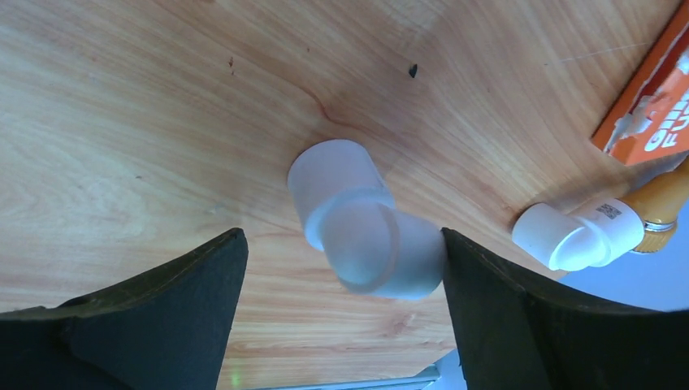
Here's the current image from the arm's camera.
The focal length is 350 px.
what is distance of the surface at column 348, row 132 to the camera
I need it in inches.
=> Estimated at 5.5 inches.
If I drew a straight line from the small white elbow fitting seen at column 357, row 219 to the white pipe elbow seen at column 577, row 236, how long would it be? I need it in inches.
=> Best guess: 6.5 inches.
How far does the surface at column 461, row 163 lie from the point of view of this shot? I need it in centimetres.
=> I'd say 17.8 centimetres.
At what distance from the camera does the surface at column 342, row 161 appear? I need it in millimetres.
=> Roughly 131 millimetres from the viewpoint.
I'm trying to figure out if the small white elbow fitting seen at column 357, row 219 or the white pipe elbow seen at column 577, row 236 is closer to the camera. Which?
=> Looks like the small white elbow fitting.
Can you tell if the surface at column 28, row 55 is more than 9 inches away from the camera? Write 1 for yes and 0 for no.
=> 0
